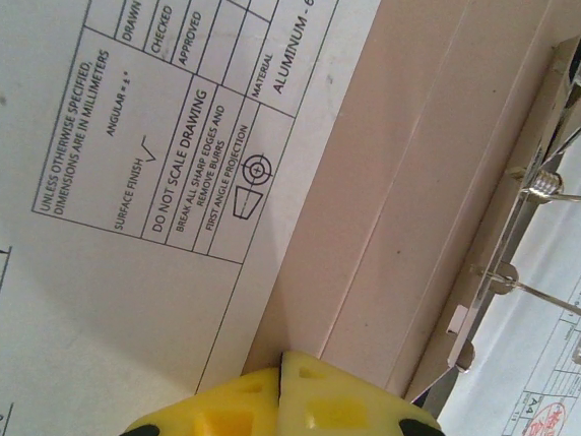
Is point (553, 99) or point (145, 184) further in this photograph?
point (553, 99)

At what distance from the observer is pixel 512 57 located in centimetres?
9.4

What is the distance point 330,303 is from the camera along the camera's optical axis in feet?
0.299

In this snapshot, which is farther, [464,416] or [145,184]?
[464,416]

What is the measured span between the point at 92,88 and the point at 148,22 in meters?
0.014

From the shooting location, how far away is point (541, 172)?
0.099 m

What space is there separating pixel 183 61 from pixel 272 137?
0.067 feet

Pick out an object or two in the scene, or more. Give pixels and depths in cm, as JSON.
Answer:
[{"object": "metal clip", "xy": [549, 136], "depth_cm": 9.8}]

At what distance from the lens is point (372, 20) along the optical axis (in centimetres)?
7.8

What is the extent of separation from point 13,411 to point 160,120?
0.193 ft

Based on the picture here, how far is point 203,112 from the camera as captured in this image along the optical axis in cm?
7.0

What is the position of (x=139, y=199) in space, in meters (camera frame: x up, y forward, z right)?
(0.003, 0.069, -0.026)

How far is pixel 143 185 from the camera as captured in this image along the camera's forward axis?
69 mm

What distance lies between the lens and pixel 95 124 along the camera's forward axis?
63 millimetres

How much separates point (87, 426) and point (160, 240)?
0.040m

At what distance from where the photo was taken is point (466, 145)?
3.74 inches

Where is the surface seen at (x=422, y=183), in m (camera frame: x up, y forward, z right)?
(0.008, 0.093, 0.030)
